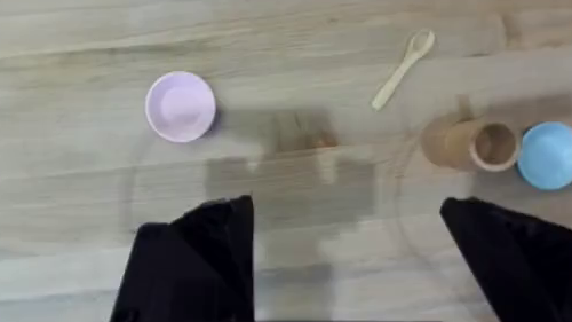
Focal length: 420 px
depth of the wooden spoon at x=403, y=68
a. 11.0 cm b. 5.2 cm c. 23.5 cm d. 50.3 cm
d. 50.3 cm
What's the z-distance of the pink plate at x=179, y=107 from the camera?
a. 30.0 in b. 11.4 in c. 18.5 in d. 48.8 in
c. 18.5 in
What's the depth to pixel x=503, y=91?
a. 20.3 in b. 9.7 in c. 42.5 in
a. 20.3 in
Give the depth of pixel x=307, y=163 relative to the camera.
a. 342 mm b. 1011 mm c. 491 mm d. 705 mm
c. 491 mm
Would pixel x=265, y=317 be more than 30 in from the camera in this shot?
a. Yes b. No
b. No
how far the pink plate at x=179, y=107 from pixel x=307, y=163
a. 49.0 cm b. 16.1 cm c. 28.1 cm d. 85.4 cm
b. 16.1 cm
